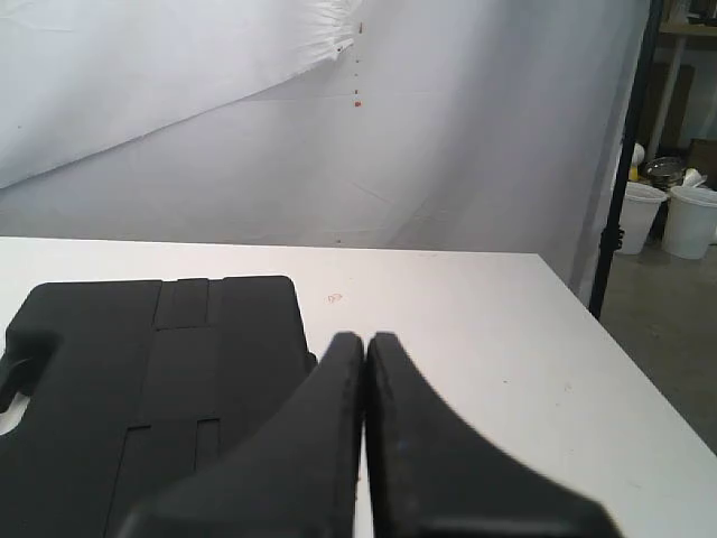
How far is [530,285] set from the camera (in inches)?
26.06

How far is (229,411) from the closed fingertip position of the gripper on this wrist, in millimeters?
244

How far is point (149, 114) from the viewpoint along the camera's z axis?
0.925 m

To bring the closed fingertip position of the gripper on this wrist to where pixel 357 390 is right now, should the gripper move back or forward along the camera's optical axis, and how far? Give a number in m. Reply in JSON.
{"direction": "back", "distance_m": 0.026}

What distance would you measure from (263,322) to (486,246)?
733 millimetres

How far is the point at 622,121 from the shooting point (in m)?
1.008

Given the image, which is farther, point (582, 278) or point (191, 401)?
point (582, 278)

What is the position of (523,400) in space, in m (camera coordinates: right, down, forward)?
(0.138, 0.128, 0.462)

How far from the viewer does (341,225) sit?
3.407 ft

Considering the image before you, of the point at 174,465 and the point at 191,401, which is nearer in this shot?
the point at 174,465

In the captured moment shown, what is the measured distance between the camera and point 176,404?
0.345 metres

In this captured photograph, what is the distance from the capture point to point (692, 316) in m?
2.186

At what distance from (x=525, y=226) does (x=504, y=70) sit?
30.3 centimetres

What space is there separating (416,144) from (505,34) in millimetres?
231

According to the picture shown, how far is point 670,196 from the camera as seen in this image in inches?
113.44

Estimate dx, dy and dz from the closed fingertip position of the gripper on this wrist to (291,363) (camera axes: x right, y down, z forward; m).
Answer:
(-0.048, 0.049, 0.271)

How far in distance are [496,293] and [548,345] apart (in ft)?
0.356

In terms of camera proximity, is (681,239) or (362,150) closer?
(362,150)

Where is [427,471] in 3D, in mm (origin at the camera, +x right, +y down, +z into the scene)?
(8, 26, 65)

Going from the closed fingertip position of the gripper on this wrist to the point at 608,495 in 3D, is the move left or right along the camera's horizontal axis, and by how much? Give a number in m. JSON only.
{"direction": "right", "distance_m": 0.167}

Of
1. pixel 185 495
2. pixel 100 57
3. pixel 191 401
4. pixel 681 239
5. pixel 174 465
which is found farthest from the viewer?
pixel 681 239

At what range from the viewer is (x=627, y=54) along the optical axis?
37.83 inches

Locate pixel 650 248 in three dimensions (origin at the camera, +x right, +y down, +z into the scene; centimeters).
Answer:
(148.3, 0.7, 281.9)

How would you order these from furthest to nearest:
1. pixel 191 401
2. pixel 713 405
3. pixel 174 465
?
pixel 713 405
pixel 191 401
pixel 174 465

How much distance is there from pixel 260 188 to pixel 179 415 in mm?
694

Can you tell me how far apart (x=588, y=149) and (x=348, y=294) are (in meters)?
0.643

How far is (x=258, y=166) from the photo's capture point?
3.209ft
